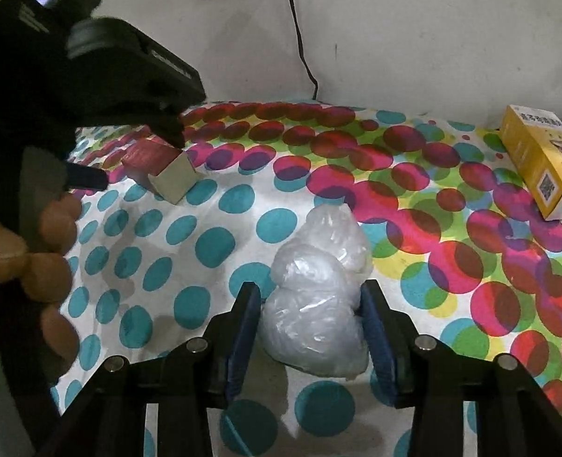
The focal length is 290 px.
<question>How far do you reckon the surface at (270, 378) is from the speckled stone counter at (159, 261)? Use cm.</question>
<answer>Not in the image</answer>
